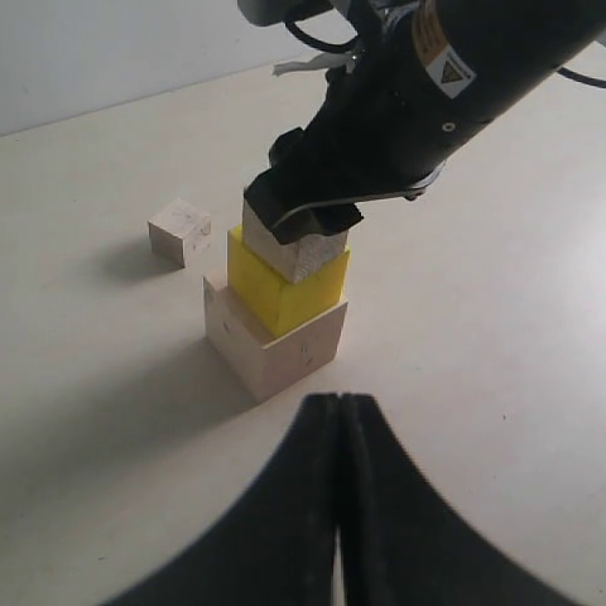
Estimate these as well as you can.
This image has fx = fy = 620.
**Verify: width of the tiny pale wood cube at 179,230 > 100 millimeters?**
no

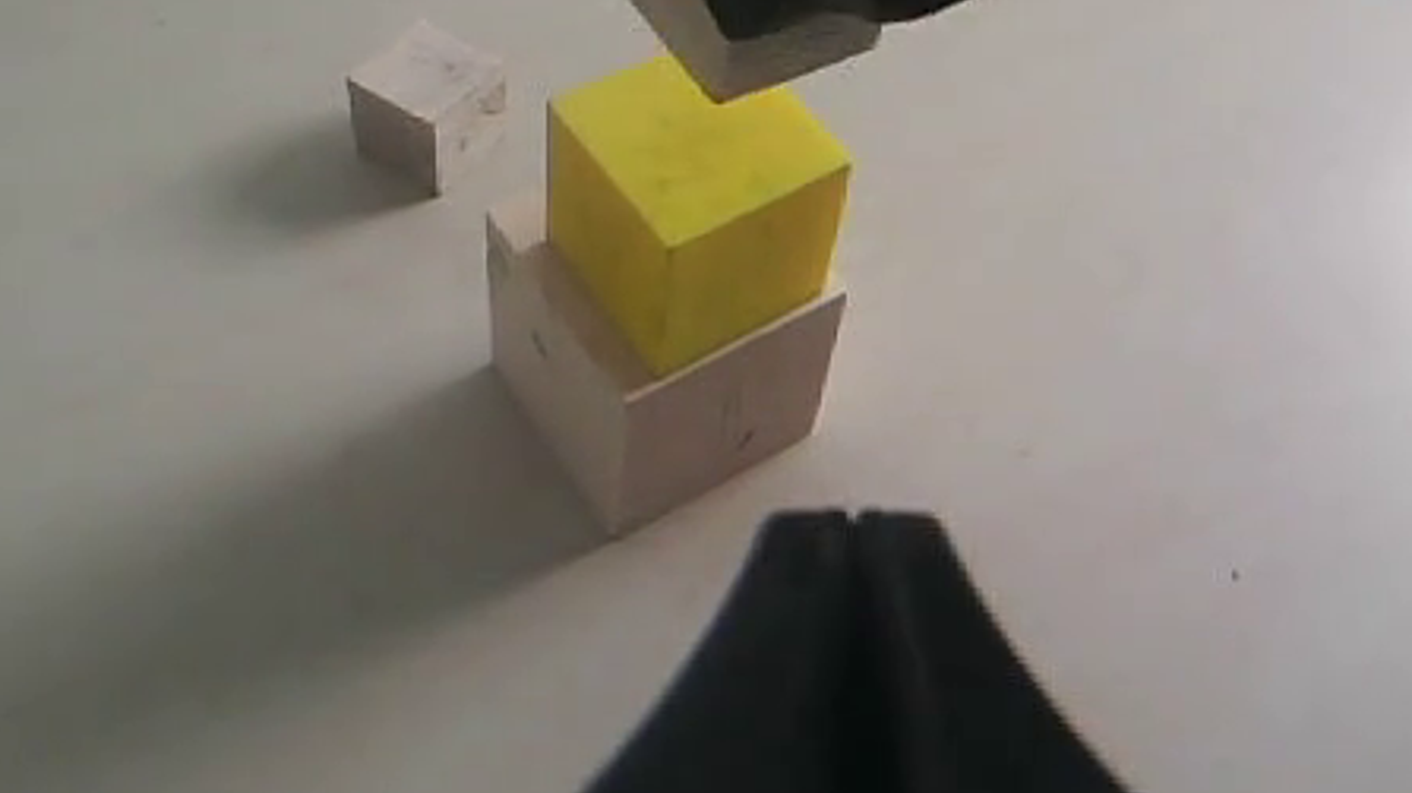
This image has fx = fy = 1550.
**Verify: width of the yellow cube at 690,206 > 60 millimeters?**
yes

